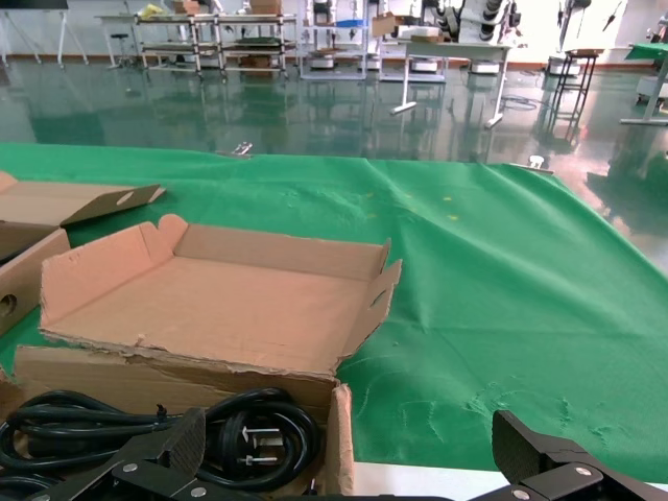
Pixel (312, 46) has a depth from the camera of 14.9 ft.
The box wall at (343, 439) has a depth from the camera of 0.7 ft.
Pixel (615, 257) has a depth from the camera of 1.5 ft.
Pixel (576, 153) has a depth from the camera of 8.8 ft.
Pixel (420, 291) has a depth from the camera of 1.3 ft.
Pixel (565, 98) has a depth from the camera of 12.4 ft.
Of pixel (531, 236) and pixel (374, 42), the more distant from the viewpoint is pixel (374, 42).
